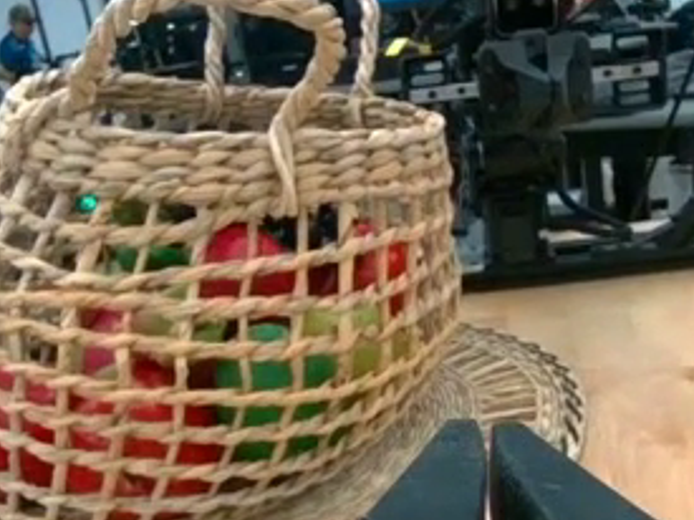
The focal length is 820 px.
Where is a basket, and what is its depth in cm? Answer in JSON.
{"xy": [193, 276], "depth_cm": 36.1}
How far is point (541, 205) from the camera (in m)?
0.739
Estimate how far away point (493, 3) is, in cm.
55.8
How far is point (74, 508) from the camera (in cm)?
38.9
